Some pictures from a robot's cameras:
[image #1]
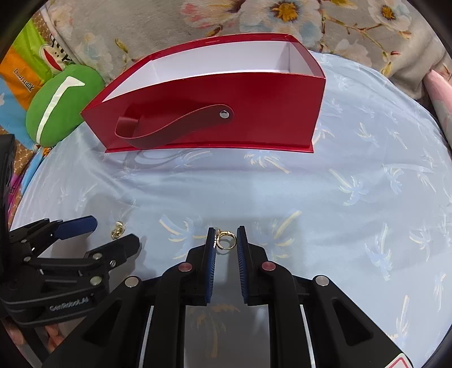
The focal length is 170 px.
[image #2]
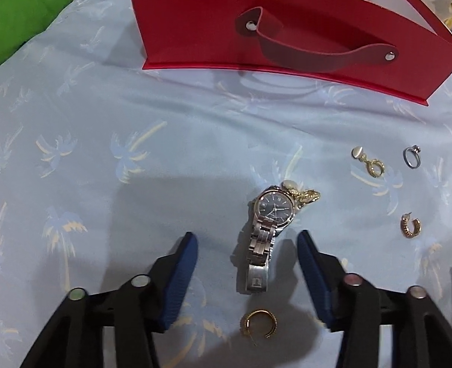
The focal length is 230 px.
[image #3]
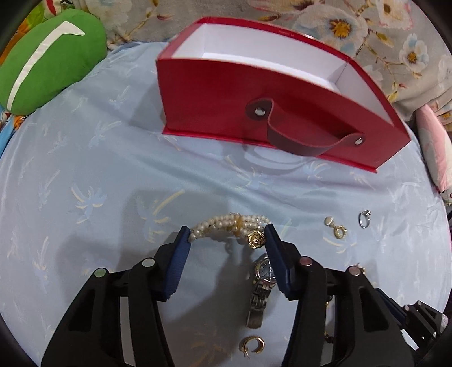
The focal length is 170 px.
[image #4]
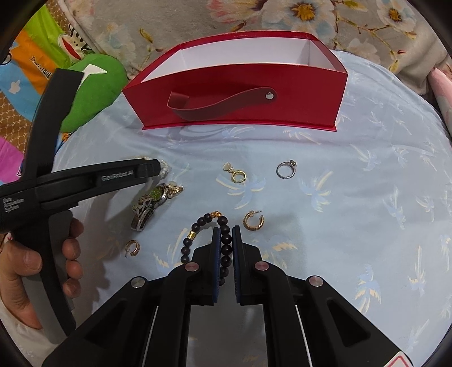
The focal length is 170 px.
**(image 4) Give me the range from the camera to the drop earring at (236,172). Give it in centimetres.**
19.1

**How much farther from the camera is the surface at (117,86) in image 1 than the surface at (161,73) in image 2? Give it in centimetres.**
5.5

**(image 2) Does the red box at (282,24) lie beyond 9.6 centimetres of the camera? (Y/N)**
Y

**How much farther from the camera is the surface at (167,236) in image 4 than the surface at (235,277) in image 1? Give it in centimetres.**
4.1

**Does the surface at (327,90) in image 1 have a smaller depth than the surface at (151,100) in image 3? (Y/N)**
N

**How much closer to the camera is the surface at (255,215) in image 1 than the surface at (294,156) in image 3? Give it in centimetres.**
4.3

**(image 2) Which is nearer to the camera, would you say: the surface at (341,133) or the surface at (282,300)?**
surface at (282,300)

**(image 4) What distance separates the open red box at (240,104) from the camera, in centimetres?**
20.2

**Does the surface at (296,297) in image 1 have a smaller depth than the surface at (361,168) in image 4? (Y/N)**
Y

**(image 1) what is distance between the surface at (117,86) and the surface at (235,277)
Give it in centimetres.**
36.3

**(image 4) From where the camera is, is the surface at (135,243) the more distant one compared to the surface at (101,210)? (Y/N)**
N

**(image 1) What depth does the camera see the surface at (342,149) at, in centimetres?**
18.2

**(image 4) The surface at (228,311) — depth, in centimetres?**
11.6

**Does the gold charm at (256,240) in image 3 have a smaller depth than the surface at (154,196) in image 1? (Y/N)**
Y

